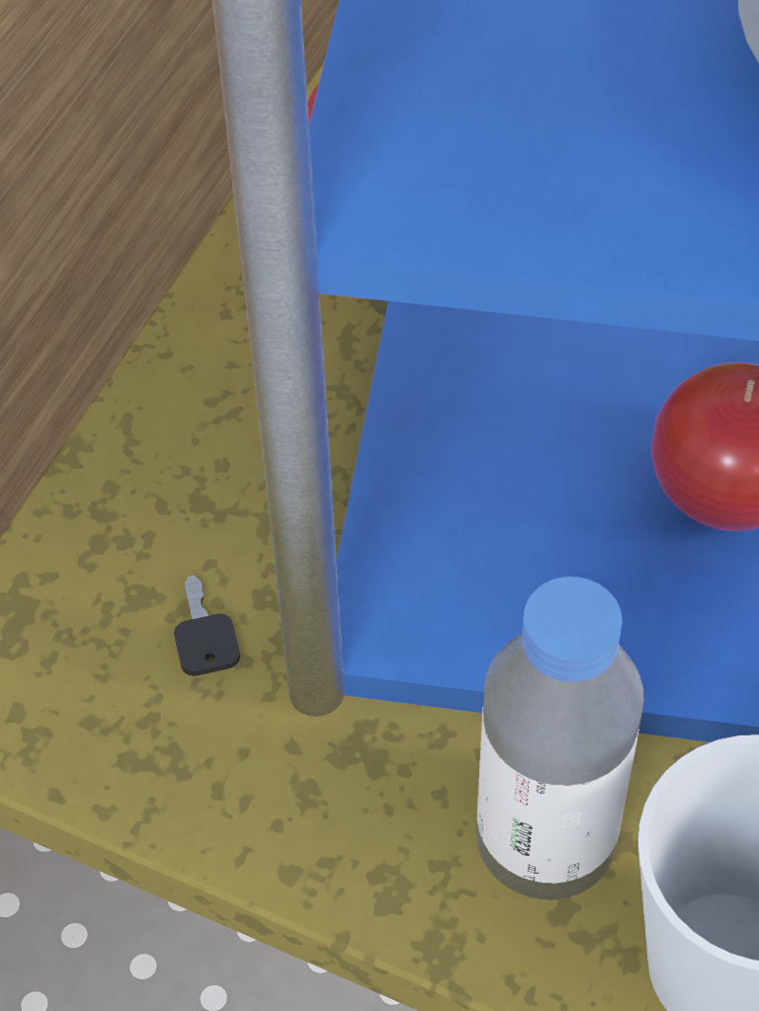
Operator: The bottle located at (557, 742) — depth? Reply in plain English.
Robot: Estimated at 632 millimeters.
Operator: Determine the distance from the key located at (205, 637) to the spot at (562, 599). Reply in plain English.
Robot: approx 211 millimeters
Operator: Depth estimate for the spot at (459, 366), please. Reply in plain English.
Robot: Its depth is about 842 millimeters.
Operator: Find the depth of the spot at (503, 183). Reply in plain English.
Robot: Depth: 578 millimeters.
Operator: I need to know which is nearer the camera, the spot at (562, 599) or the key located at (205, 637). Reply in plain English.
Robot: Going with the spot at (562, 599).
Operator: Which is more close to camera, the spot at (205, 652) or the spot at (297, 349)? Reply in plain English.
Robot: The spot at (297, 349), it seems.
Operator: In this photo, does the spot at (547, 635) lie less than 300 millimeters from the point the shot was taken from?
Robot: nope
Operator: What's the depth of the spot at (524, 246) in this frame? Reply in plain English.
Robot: I'd say 564 millimeters.
